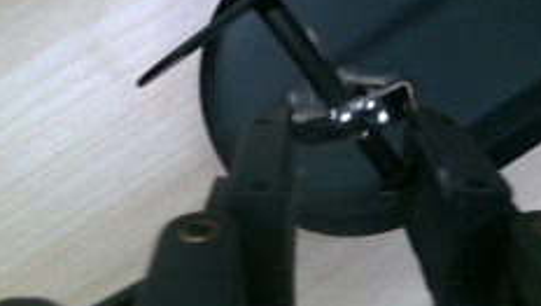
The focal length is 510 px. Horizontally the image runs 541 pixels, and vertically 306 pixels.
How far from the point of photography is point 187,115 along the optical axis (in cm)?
26.9

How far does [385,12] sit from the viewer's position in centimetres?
25.9

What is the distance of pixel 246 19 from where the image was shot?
0.848 ft

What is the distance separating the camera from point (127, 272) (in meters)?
0.28

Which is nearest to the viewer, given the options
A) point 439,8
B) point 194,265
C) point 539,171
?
point 194,265

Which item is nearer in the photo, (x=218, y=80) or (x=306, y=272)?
(x=218, y=80)

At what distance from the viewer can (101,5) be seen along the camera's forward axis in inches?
10.12

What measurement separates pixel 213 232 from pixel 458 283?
3.8 centimetres

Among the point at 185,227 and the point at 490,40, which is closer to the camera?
the point at 185,227

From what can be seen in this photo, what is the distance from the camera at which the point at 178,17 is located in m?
0.26

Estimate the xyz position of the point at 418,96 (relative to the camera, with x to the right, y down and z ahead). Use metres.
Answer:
(0.081, -0.030, 0.268)

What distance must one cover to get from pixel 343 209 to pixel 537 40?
14.0cm

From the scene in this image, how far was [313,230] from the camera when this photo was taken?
0.889 ft

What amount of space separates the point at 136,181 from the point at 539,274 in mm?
238

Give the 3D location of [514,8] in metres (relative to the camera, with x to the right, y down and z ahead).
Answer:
(0.131, -0.078, 0.259)

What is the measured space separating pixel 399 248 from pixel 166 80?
158mm

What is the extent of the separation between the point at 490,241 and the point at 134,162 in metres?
0.23

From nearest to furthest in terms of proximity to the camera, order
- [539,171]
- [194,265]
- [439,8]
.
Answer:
1. [194,265]
2. [439,8]
3. [539,171]

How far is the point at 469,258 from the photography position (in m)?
0.08

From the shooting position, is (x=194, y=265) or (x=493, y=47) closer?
(x=194, y=265)

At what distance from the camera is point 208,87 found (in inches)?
10.44

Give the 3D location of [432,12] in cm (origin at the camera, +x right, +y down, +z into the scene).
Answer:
(8.6, -7.4, 25.9)

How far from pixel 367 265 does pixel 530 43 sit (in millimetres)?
152
